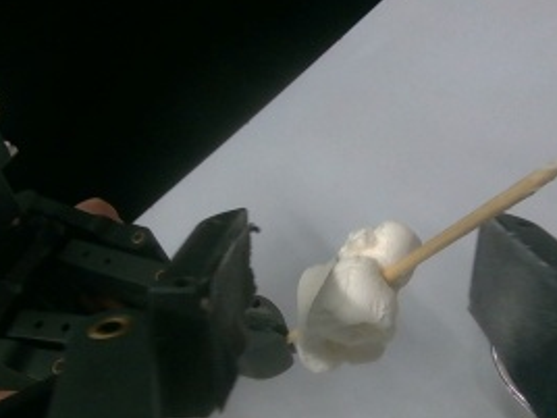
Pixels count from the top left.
How far back from the lens is pixel x=21, y=219?
A: 118 mm
B: 183 mm
=> B: 183 mm
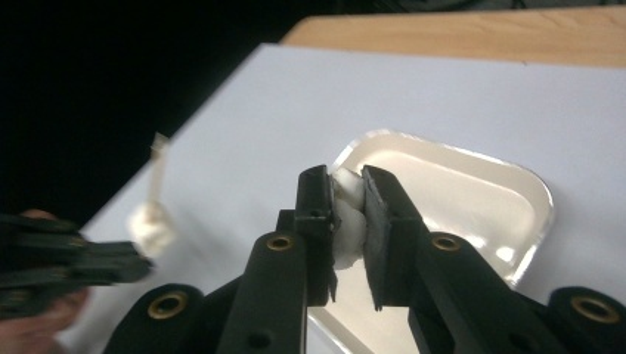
How far back from the lens is pixel x=304, y=214?
A: 42 mm
B: 79 mm
=> B: 79 mm
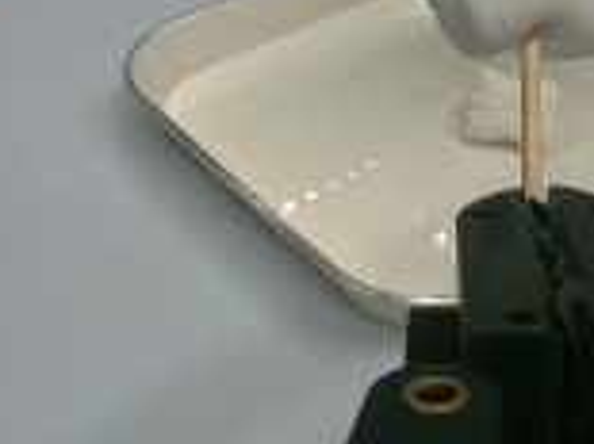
How far back from the lens is pixel x=97, y=277?
A: 229 mm
B: 323 mm
=> A: 229 mm
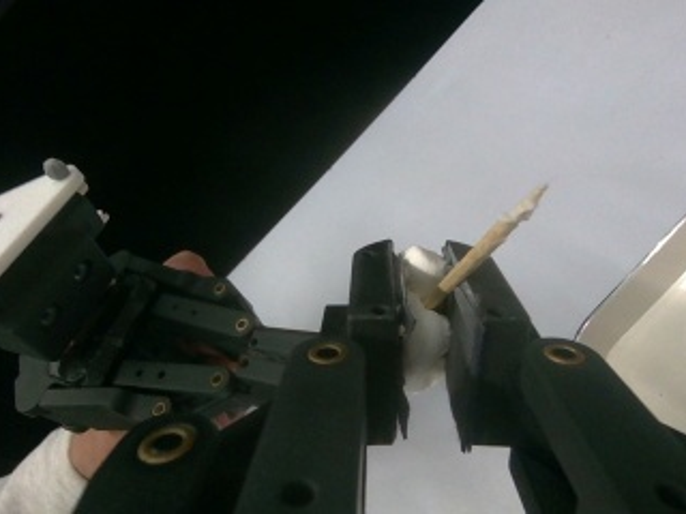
How far back from the lens is pixel x=599, y=123?
A: 564 mm
B: 1169 mm
C: 2425 mm
D: 272 mm
=> D: 272 mm
